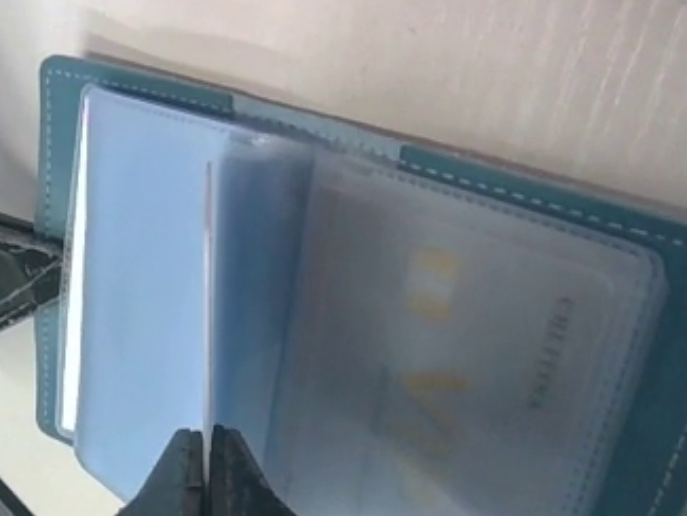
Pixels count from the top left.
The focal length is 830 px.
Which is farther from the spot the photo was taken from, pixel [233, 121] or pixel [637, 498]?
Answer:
pixel [233, 121]
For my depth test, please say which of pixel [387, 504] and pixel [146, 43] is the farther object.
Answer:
pixel [146, 43]
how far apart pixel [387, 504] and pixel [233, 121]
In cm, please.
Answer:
7.7 cm
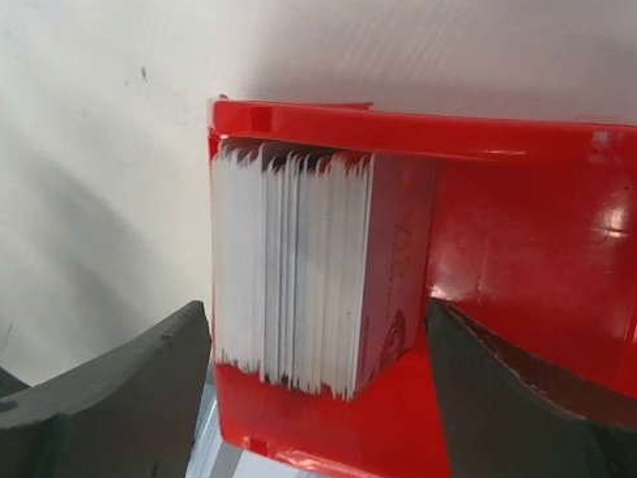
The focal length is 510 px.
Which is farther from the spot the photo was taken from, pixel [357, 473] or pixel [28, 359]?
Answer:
pixel [28, 359]
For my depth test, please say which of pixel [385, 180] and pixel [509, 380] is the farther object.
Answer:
pixel [385, 180]
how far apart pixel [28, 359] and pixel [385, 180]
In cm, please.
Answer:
32.6 cm
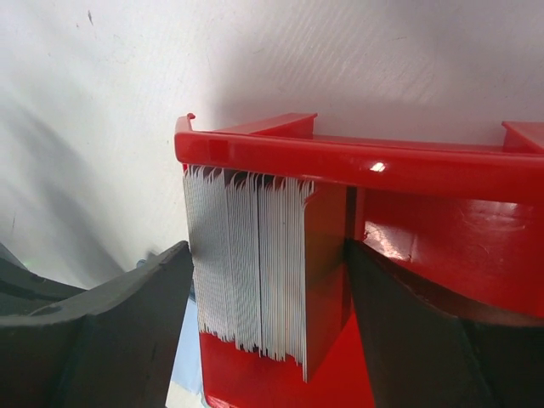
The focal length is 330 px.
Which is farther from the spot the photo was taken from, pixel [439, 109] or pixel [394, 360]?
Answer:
pixel [439, 109]
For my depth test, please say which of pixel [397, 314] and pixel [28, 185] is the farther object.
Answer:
pixel [28, 185]
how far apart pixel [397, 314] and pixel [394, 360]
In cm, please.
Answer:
1.4 cm
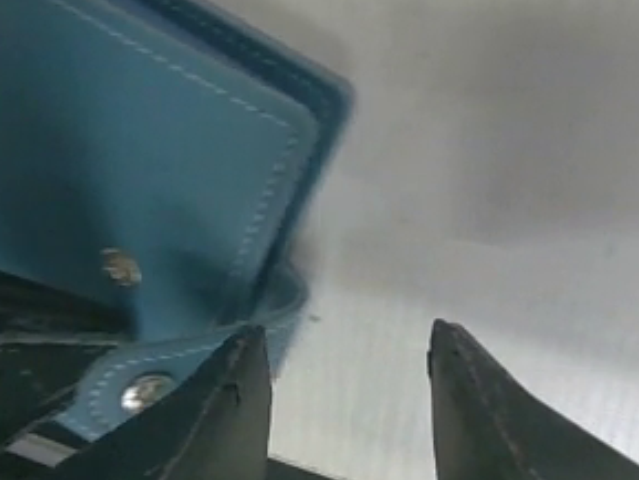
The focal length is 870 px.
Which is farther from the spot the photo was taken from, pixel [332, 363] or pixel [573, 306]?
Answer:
pixel [332, 363]
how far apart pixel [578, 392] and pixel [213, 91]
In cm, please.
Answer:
9.5 cm
